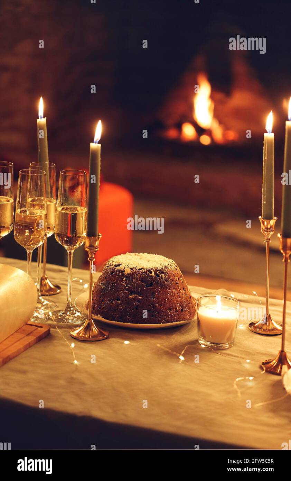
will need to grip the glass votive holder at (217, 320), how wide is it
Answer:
Around 0.2 feet across.
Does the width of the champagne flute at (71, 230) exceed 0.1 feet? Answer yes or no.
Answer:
Yes.
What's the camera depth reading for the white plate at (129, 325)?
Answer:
Depth: 4.2 feet.
